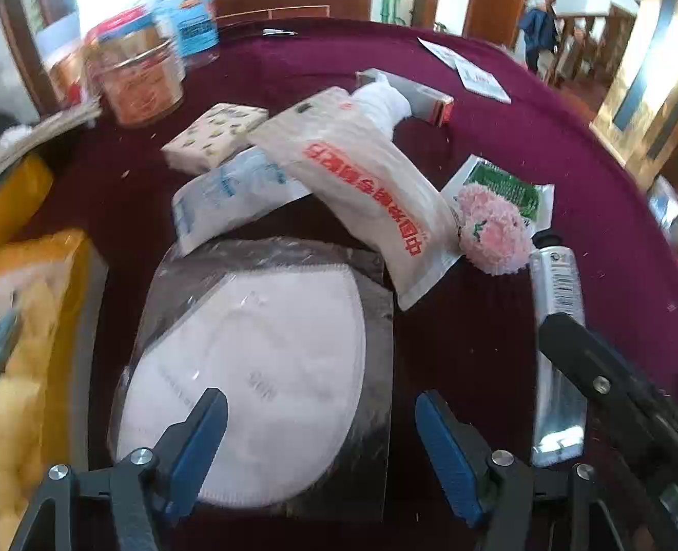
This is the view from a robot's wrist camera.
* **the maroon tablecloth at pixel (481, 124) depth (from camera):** 28.5 centimetres
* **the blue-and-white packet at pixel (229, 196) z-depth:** 17.4 centimetres
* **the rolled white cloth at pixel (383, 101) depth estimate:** 21.5 centimetres
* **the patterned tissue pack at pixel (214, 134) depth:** 20.5 centimetres
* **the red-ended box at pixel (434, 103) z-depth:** 25.2 centimetres
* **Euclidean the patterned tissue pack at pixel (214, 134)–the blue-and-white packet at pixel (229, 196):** 7.3 centimetres
